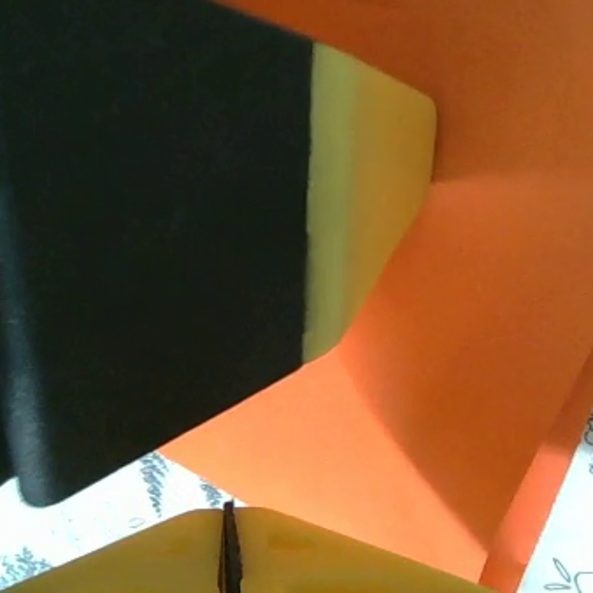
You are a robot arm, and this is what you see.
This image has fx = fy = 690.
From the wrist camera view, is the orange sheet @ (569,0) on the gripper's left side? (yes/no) no
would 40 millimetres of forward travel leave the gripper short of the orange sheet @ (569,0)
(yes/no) no
